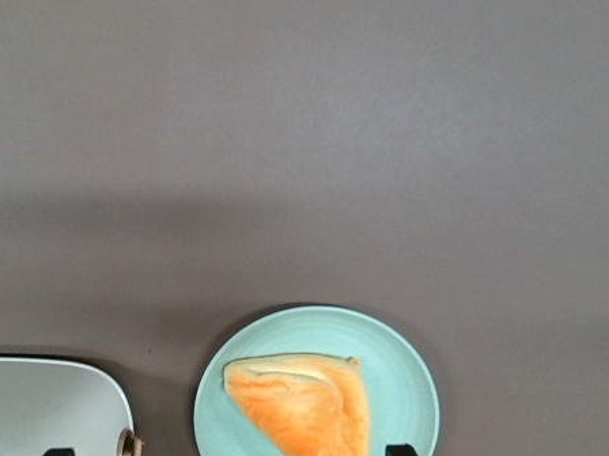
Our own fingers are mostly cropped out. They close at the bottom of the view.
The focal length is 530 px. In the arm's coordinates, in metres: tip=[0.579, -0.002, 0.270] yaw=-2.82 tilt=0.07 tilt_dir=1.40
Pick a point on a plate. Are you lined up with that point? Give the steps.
Plate: at (408, 391)
Where the gripper would land: (270, 269)
Offset right in the picture: about 0.113 m
Offset up in the picture: about -0.104 m
Picture right, in the arm's axes = (cos(yaw), sin(yaw)) = (cos(-2.82), sin(-2.82)) = (-0.949, -0.316)
Picture up, in the arm's axes = (-sin(yaw), cos(yaw)) = (0.316, -0.949)
Move = offset right * picture right + offset up * picture up = 0.113 * (-0.949, -0.316) + (-0.104) * (0.316, -0.949) = (-0.140, 0.063) m
New position = tip + move = (0.579, -0.002) + (-0.140, 0.063) = (0.439, 0.061) m
Length of the move = sqrt((-0.140)^2 + 0.063^2) = 0.154 m
Lined up (within 0.02 m)? 0.154 >= 0.02, so no
